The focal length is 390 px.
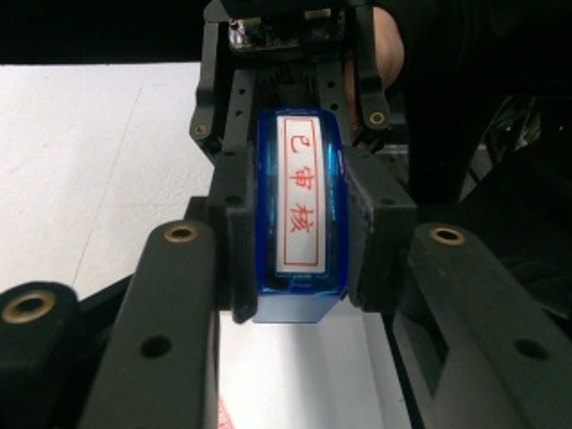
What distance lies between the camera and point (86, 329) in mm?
66

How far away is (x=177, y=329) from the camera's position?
55mm

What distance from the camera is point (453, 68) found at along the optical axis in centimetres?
30.7

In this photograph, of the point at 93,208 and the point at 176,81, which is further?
the point at 176,81

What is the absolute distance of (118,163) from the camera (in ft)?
1.098

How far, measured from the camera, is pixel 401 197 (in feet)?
0.281

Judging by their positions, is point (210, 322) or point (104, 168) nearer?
point (210, 322)

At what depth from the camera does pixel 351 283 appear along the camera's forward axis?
93 millimetres

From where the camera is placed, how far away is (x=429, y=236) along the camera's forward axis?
79mm

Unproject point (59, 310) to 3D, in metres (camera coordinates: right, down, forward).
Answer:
(-0.035, 0.015, 0.059)

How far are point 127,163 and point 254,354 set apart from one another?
207 mm

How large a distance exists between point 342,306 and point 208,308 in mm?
201

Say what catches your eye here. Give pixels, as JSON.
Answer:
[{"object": "blue see-through stamp", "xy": [302, 192]}]

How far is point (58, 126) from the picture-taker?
1.211ft

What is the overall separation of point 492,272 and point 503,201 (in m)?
0.293

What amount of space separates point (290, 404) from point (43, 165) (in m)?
0.287

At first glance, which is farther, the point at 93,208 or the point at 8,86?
the point at 8,86

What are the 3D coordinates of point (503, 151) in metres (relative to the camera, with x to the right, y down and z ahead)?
(0.470, -0.138, 0.863)
